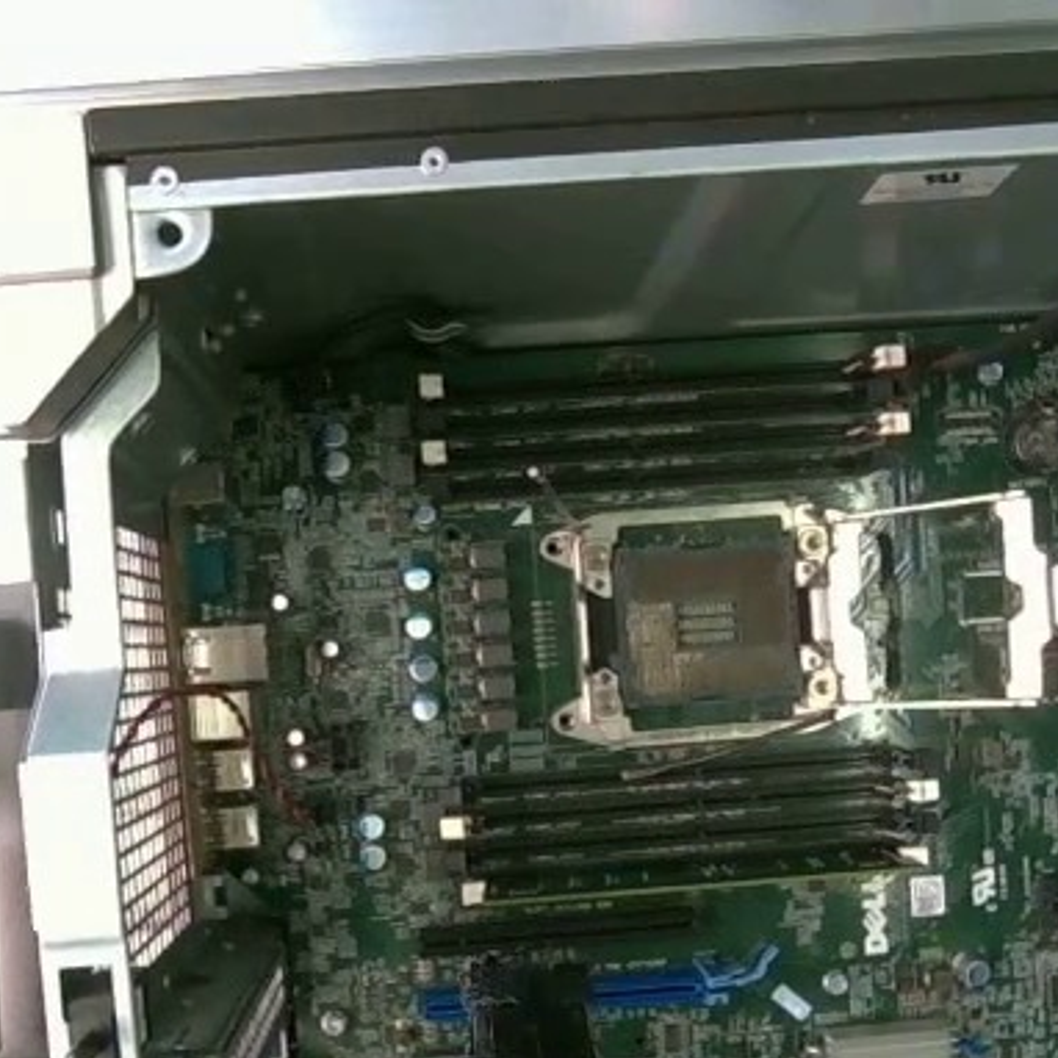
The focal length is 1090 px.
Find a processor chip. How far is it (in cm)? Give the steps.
Pixel: (707, 616)
Edge pixels: (620, 624), (797, 616)
Size in pixels = sqrt((797 - 620)^2 + (624 - 616)^2) = 177 px
Physical size: about 5.7 cm
Distance from the camera = focal length * physical size / size in pixels = 1090 * 5.7 / 177 = 35.1 cm
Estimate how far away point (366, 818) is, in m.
0.343
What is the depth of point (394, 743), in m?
0.351
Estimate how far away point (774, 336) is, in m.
0.348
